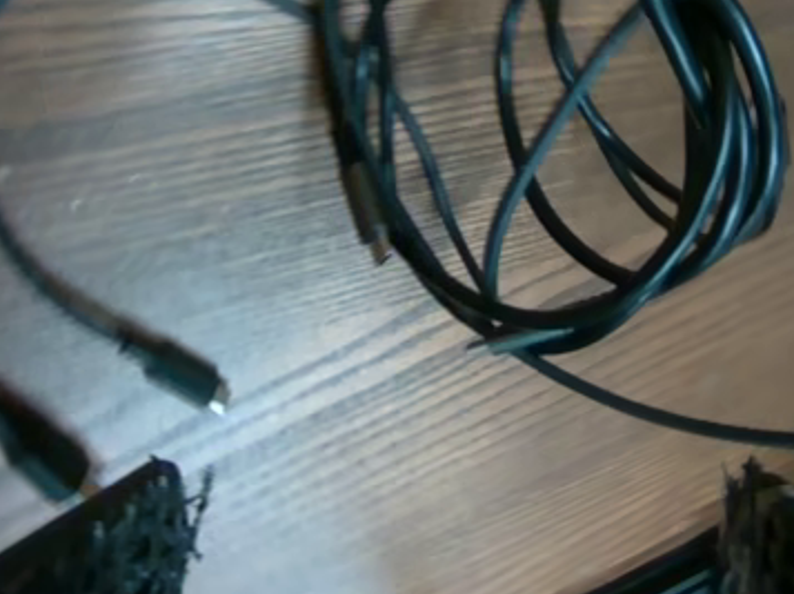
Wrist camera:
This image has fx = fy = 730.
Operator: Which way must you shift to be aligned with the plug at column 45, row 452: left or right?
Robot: Hmm, left.
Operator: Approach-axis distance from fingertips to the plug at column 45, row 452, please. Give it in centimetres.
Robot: It's 10.4 cm.
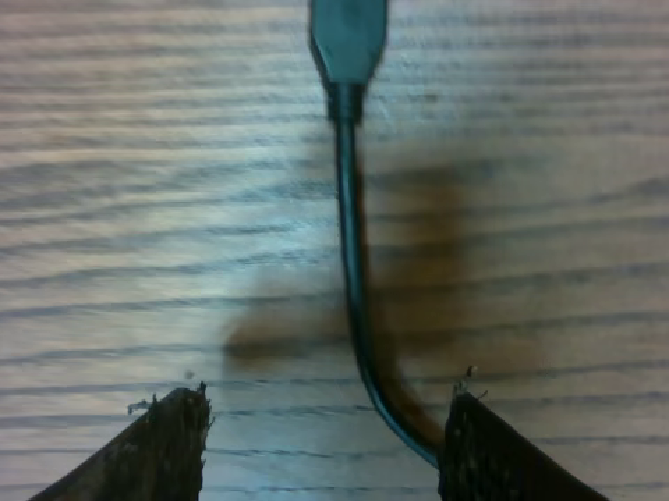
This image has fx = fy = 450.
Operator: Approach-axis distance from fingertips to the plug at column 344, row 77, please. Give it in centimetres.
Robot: It's 3.3 cm.
